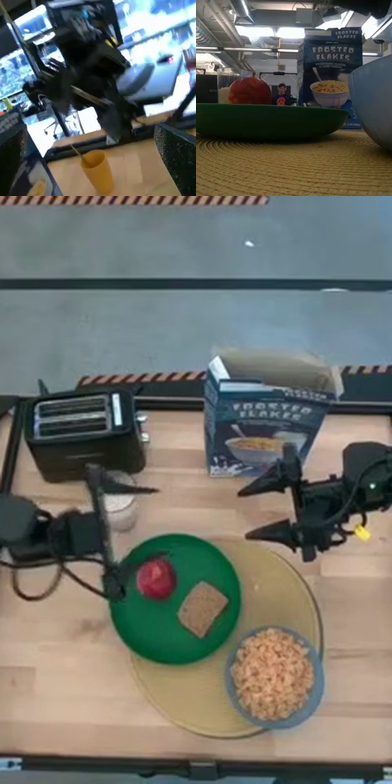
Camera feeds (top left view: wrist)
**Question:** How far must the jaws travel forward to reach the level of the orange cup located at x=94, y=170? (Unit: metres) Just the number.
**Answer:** 0.282

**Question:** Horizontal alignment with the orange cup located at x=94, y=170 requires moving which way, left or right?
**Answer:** right

